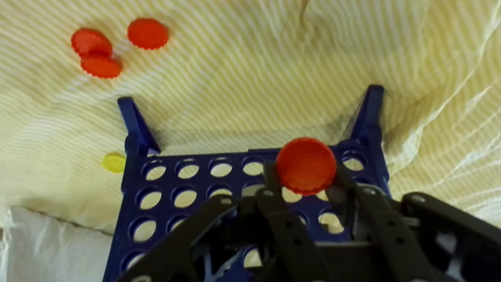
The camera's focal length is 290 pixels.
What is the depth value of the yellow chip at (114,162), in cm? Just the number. 36.9
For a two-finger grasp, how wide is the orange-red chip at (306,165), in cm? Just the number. 3.1
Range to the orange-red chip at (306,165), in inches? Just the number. 5.8
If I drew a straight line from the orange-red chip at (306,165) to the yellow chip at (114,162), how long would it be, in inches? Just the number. 11.9
